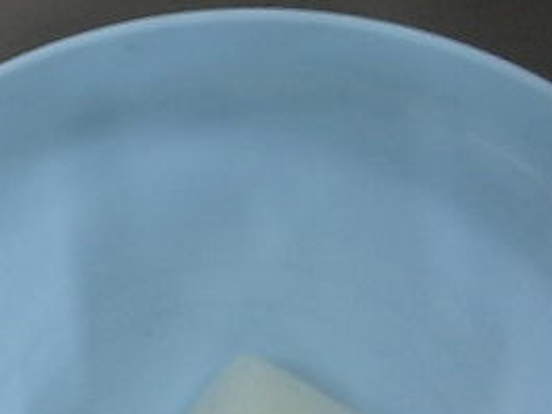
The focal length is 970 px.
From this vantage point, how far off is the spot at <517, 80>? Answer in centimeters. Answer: Approximately 14.9 cm
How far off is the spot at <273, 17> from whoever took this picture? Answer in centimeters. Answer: Approximately 14.4 cm
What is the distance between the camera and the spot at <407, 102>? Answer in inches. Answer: Approximately 6.1 in
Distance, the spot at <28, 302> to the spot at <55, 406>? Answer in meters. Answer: Approximately 0.018 m
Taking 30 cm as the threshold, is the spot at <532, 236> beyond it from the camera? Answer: No
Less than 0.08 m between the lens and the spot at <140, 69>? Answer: No
